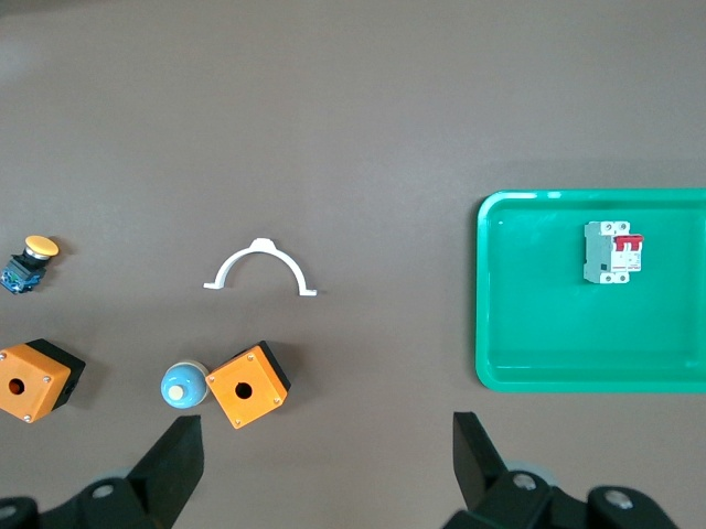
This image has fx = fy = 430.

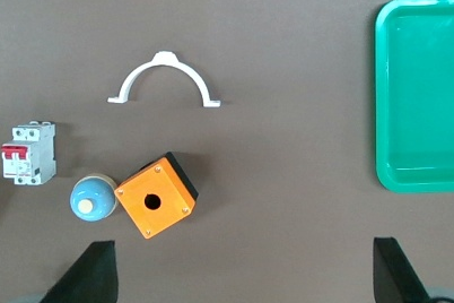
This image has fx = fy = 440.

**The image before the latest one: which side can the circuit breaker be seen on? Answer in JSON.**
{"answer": "right"}

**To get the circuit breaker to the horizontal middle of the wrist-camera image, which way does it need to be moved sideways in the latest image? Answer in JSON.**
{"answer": "right"}

